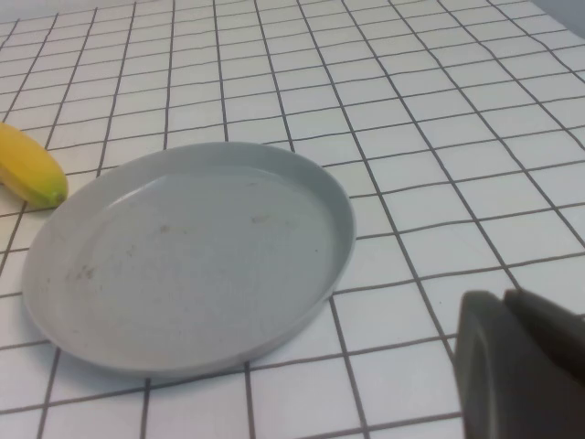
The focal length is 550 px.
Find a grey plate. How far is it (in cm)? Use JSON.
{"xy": [193, 251], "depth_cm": 34.2}
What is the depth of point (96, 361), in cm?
27.3
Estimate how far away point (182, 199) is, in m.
0.383
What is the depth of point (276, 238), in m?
0.344
